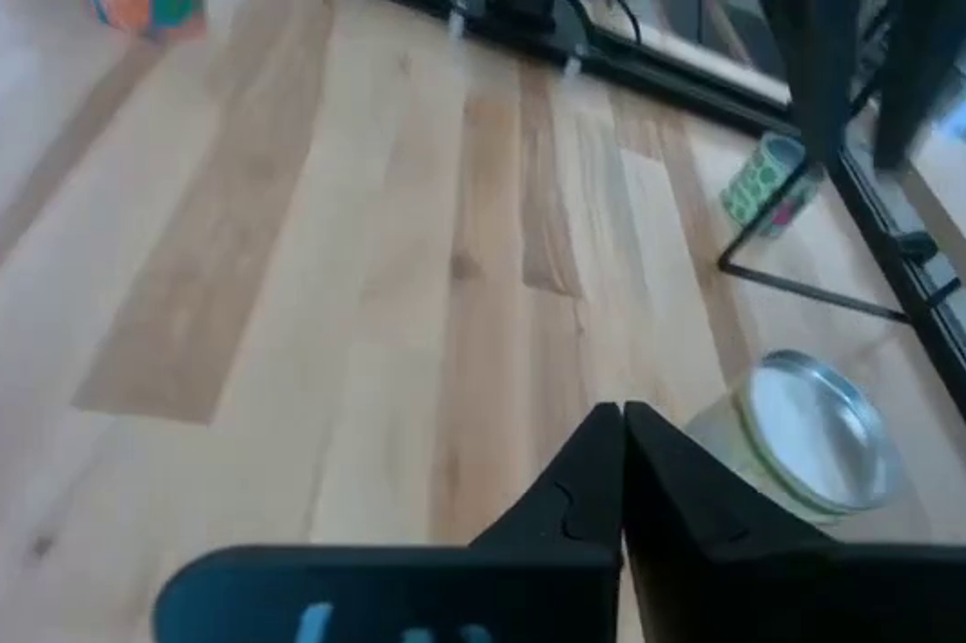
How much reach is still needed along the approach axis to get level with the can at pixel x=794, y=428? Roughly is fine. It's 4 in.
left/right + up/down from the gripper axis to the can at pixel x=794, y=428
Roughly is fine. Go 3 in right and 2 in down.
